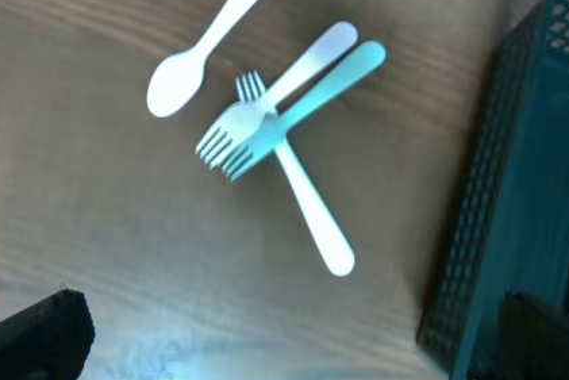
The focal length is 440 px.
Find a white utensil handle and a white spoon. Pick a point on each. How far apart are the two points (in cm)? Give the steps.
White utensil handle: pixel (333, 245), depth: about 32.1 cm
White spoon: pixel (176, 79), depth: about 32.6 cm
Difference across the image: about 16.9 cm
Depth difference = 32.6 - 32.1 = 0.5 cm
Straight-line distance = sqrt(difference across the image^2 + depth difference^2) = sqrt(16.9^2 + 0.5^2) = 16.9 cm
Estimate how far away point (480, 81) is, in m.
0.361
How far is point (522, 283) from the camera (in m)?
0.329
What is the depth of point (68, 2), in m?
0.330
